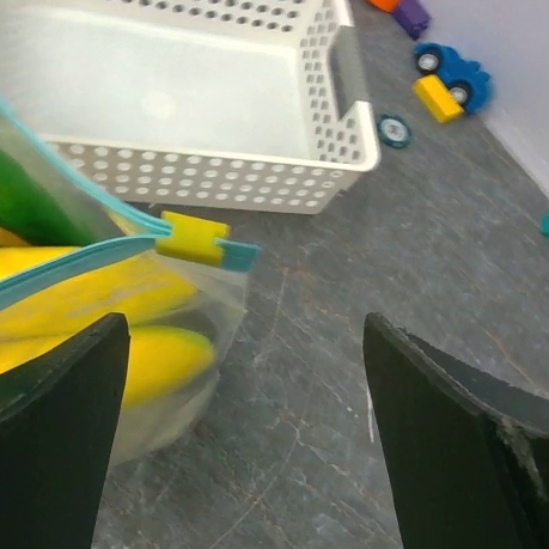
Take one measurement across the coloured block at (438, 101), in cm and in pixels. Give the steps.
True size ≈ 5.2 cm
Edge pixels: (421, 78), (452, 118)
Size in pixels = √((452 - 421)² + (118 - 78)²) = 51 px
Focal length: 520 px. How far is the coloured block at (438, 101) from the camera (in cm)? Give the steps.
Depth = focal length · true size / size in pixels = 520 · 5.2 / 51 = 53.0 cm
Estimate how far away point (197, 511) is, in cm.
32.1
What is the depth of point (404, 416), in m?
0.111
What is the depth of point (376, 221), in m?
0.455
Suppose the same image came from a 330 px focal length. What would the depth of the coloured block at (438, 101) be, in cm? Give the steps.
Depth = focal length · true size / size in pixels = 330 · 5.2 / 51 = 33.6 cm
